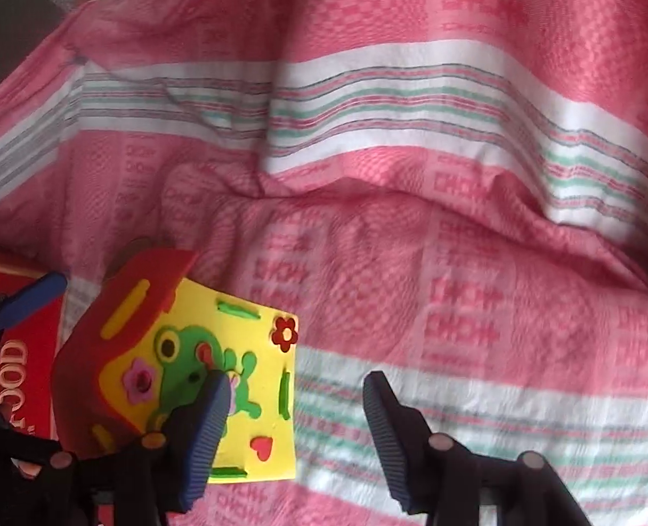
Question: What's the camera's distance to the surface at (67,187)?
[a] 5.9 in
[b] 3.0 in
[c] 1.6 in
[d] 11.3 in
Answer: d

Question: What's the camera's distance to the surface at (70,290)?
[a] 6.1 in
[b] 11.7 in
[c] 22.7 in
[d] 3.1 in
Answer: b

Question: What's the camera's distance to the surface at (535,211)?
[a] 4.1 in
[b] 6.2 in
Answer: b

Question: What's the camera's distance to the surface at (397,503)?
[a] 1.3 in
[b] 0.6 in
[c] 5.5 in
[d] 2.7 in
Answer: c

Question: What's the camera's distance to the surface at (378,367)?
[a] 6.6 in
[b] 9.8 in
[c] 14.8 in
[d] 22.1 in
Answer: a

